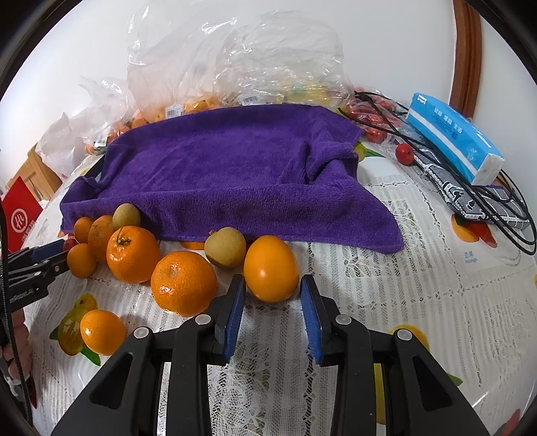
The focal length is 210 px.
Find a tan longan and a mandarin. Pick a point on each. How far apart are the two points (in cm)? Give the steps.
Tan longan: at (225, 247), depth ≈ 12.4 cm
Mandarin: at (183, 283), depth ≈ 10.0 cm
Gap in the image plane ≈ 2.6 cm
Depth gap = 12.4 − 10.0 = 2.4 cm
Distance = √(gap in the image plane² + depth gap²) = √(2.6² + 2.4²) = 3.5 cm
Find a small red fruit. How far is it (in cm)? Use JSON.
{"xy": [404, 153], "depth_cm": 20.4}
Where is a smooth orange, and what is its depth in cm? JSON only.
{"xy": [271, 267], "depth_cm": 10.8}
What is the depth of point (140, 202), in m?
0.14
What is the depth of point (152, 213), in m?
0.14
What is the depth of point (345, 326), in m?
0.07
